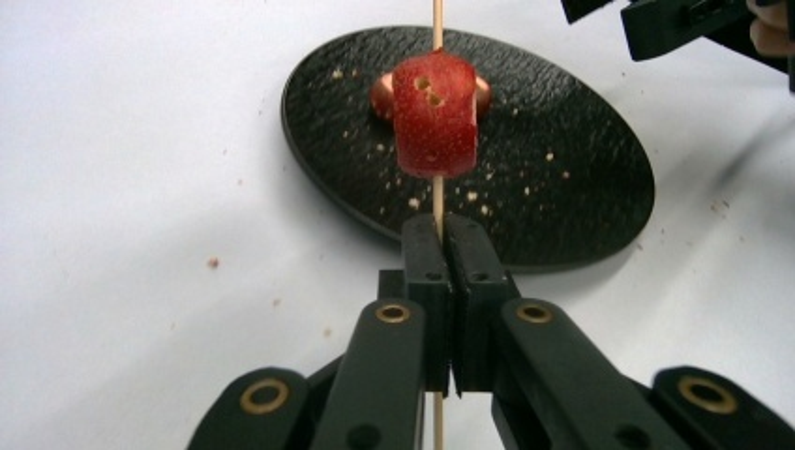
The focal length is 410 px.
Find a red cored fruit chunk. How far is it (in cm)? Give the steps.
Pixel: (434, 120)
Endpoints: (433, 53), (437, 175)
Span in the image = √((437 - 433)² + (175 - 53)²) = 122 px
Real span ≈ 2.4 cm
Depth = focal length · real span / span in the image = 410 · 2.4 / 122 = 8.1 cm
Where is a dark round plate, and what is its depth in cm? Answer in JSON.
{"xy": [555, 192], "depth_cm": 21.8}
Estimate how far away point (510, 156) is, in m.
0.235
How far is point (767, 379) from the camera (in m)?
0.178
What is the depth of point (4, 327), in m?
0.139
